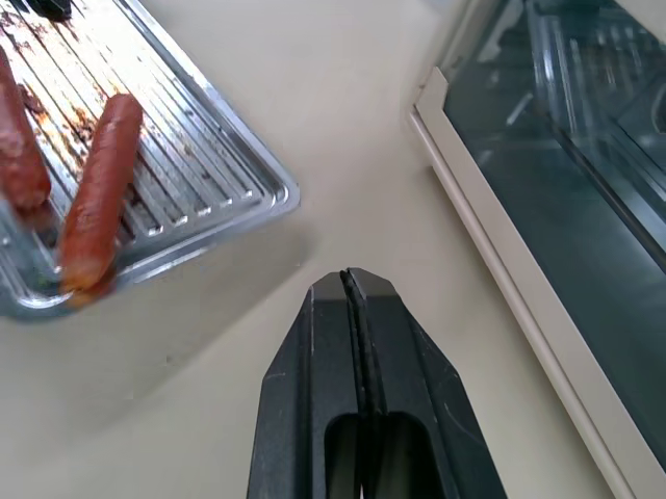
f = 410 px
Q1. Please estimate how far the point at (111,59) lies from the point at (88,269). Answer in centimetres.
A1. I get 16.8cm.

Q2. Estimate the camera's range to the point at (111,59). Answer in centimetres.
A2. That's 26.3cm.

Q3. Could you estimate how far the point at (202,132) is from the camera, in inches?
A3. Looks like 9.7in.

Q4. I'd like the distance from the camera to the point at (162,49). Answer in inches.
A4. Roughly 10.7in from the viewpoint.

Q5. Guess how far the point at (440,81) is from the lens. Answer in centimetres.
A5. Looks like 24.0cm.

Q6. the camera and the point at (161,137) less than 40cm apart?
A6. yes

